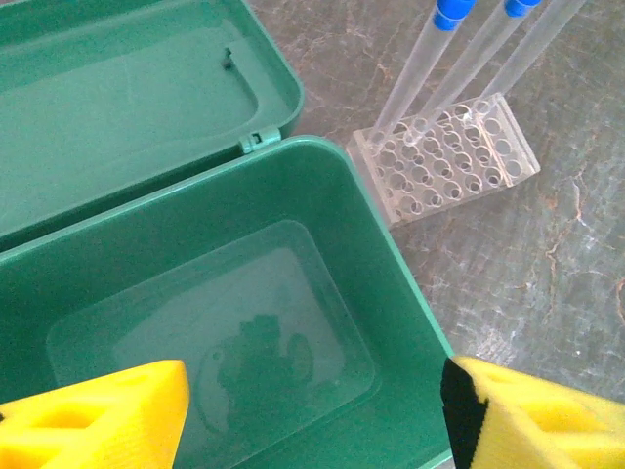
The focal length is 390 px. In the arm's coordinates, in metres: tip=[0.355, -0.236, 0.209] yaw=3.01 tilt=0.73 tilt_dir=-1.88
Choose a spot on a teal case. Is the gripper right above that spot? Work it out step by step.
Teal case: pixel (390, 282)
Where the gripper would land: (274, 353)
Offset right in the image ≈ 0.052 m
Offset up in the image ≈ 0.036 m
Image right, in the arm's axes = (cos(yaw), sin(yaw)) = (cos(3.01), sin(3.01)) = (-0.991, 0.131)
Image up, in the arm's axes = (-sin(yaw), cos(yaw)) = (-0.131, -0.991)
Move = offset right × image right + offset up × image up = 0.052 × (-0.991, 0.131) + 0.036 × (-0.131, -0.991) = (-0.056, -0.029) m
New position = tip + move = (0.355, -0.236) + (-0.056, -0.029) = (0.299, -0.265) m
Length of the move = √((-0.056)² + (-0.029)²) = 0.063 m
Lined up (within 0.02 m)? 0.063 ≥ 0.02, so no
